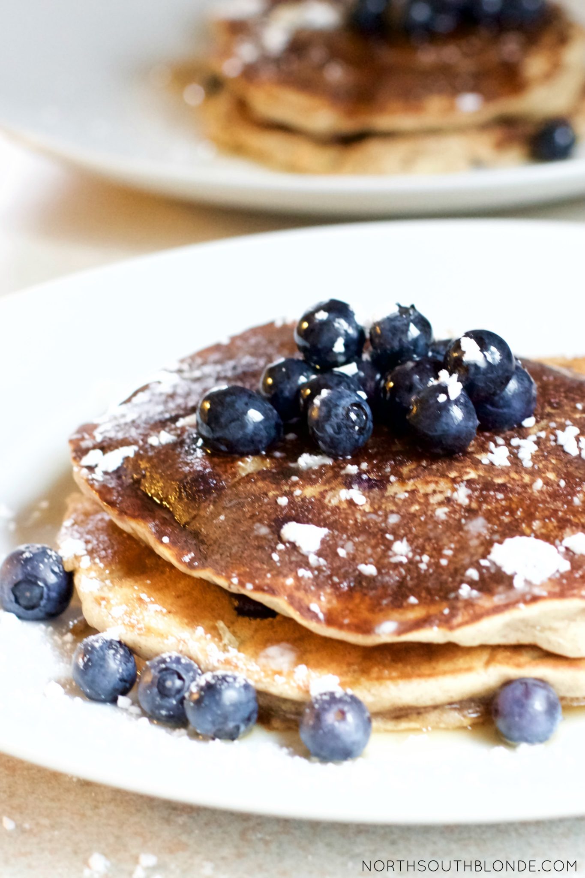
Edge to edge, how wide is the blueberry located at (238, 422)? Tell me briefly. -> The width across the blueberry located at (238, 422) works out to 15 millimetres.
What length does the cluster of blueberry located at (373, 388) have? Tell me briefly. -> Judging from the image, the cluster of blueberry located at (373, 388) is about 58 millimetres long.
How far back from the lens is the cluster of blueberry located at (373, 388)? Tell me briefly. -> The camera sees the cluster of blueberry located at (373, 388) at a depth of 276 millimetres.
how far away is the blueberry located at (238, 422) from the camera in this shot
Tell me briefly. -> The blueberry located at (238, 422) is at a depth of 265 millimetres.
